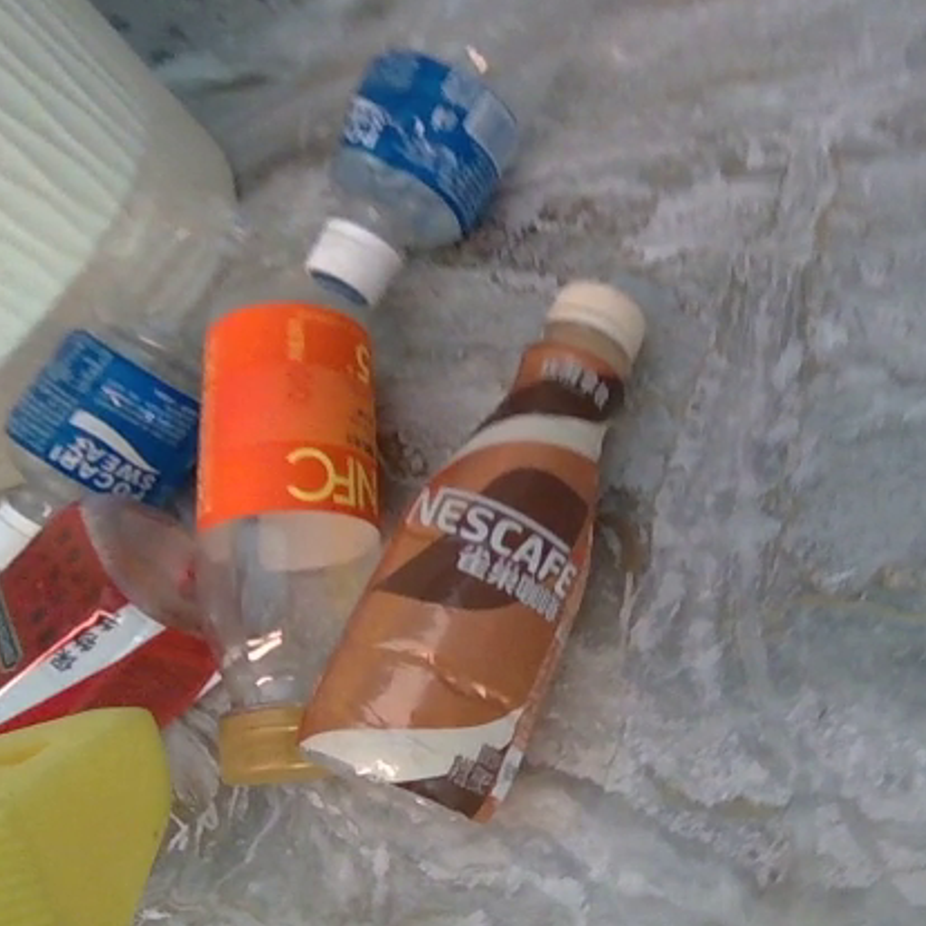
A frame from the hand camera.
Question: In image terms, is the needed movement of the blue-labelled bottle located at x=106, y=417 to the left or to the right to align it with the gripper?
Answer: Right.

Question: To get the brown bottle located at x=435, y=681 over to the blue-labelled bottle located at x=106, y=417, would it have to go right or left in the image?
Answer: Left.

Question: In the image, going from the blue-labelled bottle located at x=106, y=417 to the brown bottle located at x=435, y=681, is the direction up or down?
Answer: Down.

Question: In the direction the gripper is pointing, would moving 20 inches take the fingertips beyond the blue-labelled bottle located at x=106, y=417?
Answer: Yes.

